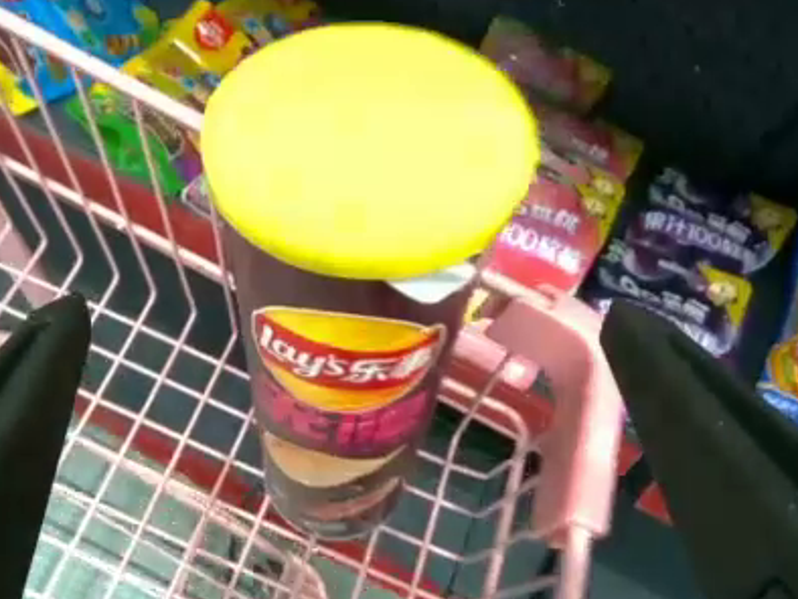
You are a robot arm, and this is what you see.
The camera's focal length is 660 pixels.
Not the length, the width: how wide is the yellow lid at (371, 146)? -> In reality, the yellow lid at (371, 146) is 6.9 cm wide.
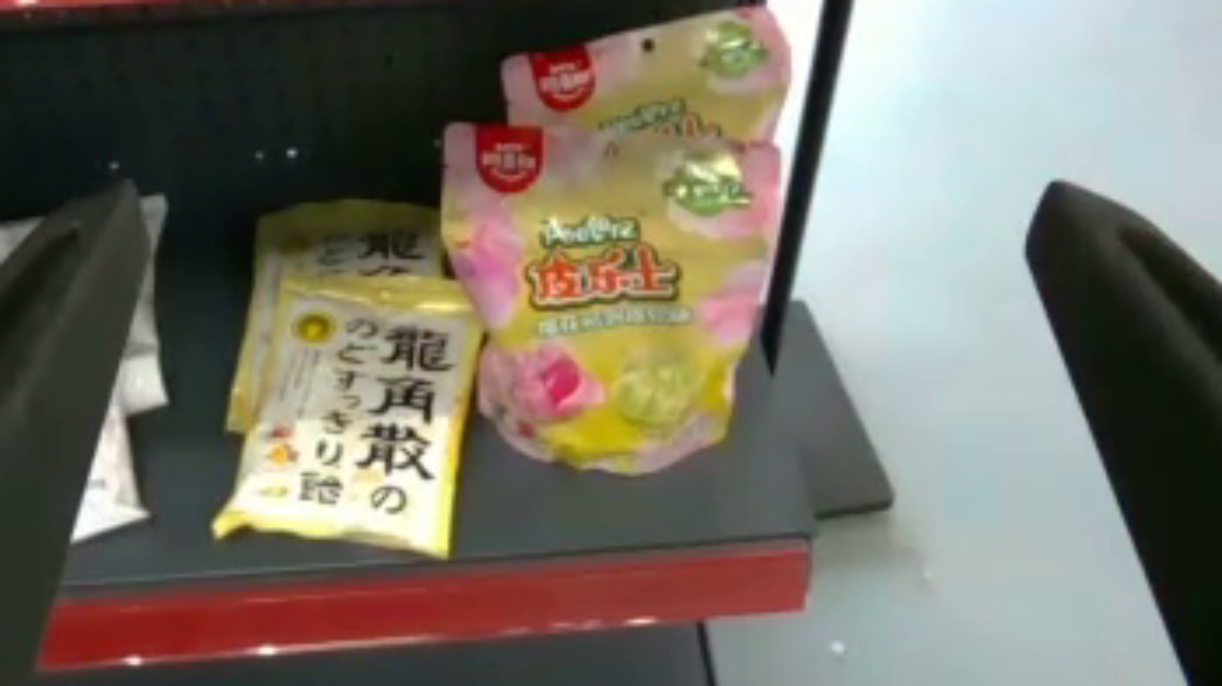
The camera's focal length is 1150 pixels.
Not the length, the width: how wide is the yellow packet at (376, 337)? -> In reality, the yellow packet at (376, 337) is 11.7 cm wide.
